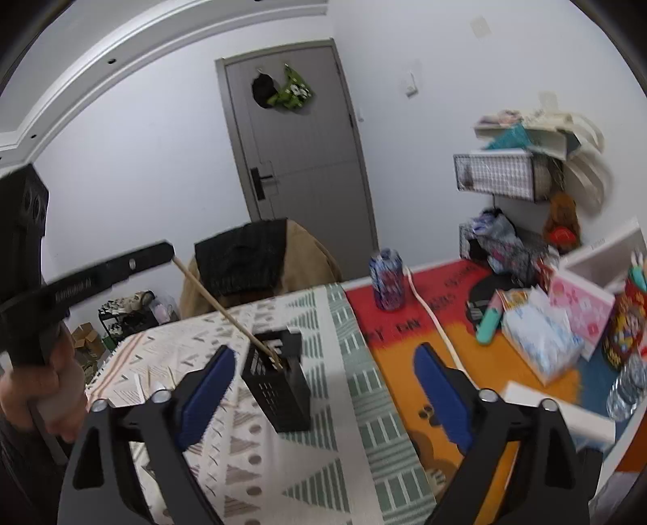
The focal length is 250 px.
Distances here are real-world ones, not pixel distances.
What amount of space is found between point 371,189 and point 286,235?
1.22 metres

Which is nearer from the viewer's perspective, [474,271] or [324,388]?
[324,388]

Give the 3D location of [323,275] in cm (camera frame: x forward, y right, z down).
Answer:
(69.9, 0.1, -0.6)

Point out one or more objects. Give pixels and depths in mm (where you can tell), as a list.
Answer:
- bench (364, 444): 243 mm
- black holder (279, 388): 238 mm
- chopstick (226, 314)

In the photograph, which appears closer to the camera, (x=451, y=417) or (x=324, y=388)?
(x=451, y=417)

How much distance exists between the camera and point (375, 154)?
1425mm

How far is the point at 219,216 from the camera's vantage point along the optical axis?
1.65 metres

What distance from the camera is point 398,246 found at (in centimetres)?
152.6

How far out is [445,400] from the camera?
78 mm

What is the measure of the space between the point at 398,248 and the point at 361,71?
3.866 ft

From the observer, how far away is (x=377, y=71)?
0.94 metres

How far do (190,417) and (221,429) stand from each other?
300 mm

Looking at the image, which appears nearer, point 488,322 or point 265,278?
point 488,322

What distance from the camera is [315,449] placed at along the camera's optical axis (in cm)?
25.1

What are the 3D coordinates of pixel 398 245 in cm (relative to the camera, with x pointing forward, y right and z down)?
(152.2, 47.6, -20.3)

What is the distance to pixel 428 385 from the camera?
9.4 centimetres

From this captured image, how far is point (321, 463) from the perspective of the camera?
0.759 ft

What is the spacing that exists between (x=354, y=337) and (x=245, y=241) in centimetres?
46.4
